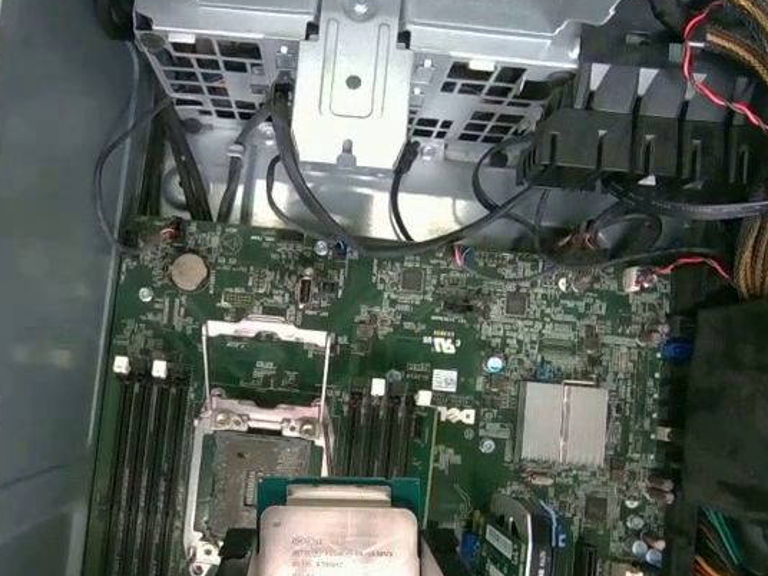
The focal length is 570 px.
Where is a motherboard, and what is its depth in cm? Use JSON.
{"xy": [274, 354], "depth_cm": 31.2}
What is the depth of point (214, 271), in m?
0.32
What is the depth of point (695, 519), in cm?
28.1
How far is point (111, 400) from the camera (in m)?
0.31
